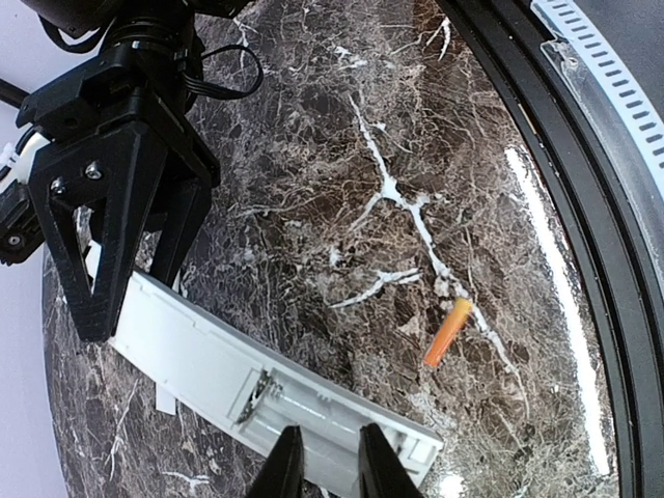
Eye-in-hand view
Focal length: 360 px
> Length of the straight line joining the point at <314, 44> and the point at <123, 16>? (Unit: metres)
0.230 meters
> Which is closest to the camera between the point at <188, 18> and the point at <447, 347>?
the point at <188, 18>
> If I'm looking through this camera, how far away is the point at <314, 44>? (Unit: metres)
0.331 meters
